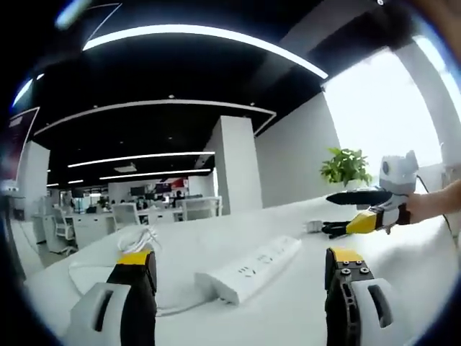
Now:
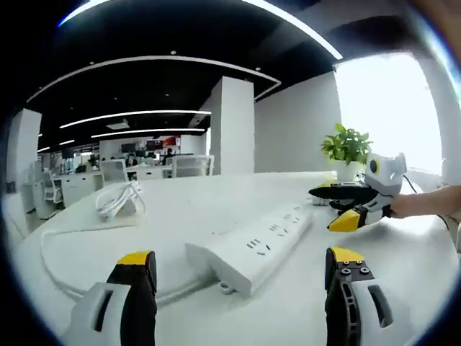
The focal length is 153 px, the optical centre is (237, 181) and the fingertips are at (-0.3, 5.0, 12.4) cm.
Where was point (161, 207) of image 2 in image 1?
[176, 247]
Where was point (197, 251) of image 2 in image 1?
[203, 276]
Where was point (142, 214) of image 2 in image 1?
[159, 253]
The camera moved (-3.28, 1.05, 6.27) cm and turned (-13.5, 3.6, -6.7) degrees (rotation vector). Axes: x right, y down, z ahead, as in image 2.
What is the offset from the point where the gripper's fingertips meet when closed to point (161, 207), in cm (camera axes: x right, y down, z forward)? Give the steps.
In image 1: (176, 247)
Lens distortion: too large to triangulate
Estimated depth: about 32.0 cm
Right of the camera: about -17.6 cm
Down from the camera: about 5.9 cm
Offset = (right, down, depth) - fingertips = (-17.6, 5.9, 32.0) - (-0.3, 5.0, 12.4) = (-17.3, 0.9, 19.6) cm
Between the fingers? no
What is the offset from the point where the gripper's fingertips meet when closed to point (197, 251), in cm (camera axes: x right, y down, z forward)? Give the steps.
In image 1: (203, 276)
Lens distortion: too large to triangulate
Estimated depth: about 14.1 cm
Right of the camera: about -4.2 cm
Down from the camera: about 7.1 cm
Offset = (right, down, depth) - fingertips = (-4.2, 7.1, 14.1) - (-0.3, 5.0, 12.4) = (-3.9, 2.1, 1.7) cm
Between the fingers? no
